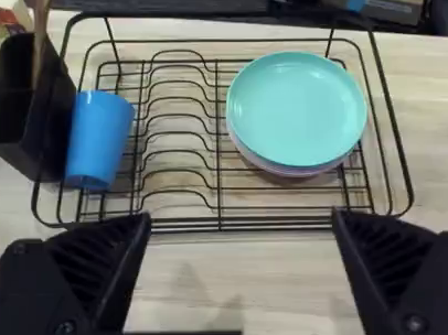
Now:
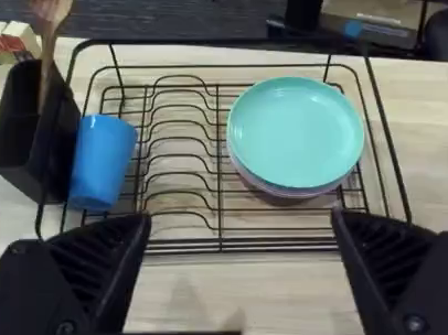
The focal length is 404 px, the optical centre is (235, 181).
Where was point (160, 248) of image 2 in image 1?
[159, 227]
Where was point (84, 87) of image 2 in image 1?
[79, 62]
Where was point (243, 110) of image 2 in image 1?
[243, 87]
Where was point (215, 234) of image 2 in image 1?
[215, 213]
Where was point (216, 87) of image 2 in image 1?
[215, 63]
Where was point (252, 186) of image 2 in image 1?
[251, 165]
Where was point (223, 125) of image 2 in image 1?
[222, 101]
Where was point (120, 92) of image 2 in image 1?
[117, 67]
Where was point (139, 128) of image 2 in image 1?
[136, 105]
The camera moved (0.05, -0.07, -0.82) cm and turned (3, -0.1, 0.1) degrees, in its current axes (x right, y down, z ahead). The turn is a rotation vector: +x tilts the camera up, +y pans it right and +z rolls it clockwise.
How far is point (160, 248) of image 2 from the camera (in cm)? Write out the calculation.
In image 1: (159, 227)
Lens distortion: small
Corrected for the turn = (159, 227) rotated by (-3, 0.1, -0.1) degrees = (159, 249)
Disparity in x = 159 − 160 = -1 px, too small to triangulate
Estimated depth ≈ 50.6 cm
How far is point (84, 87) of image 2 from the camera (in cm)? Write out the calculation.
In image 1: (79, 62)
Lens distortion: small
Corrected for the turn = (79, 62) rotated by (-3, 0.1, -0.1) degrees = (82, 85)
Disparity in x = 82 − 84 = -2 px, too small to triangulate
Estimated depth ≈ 63.6 cm
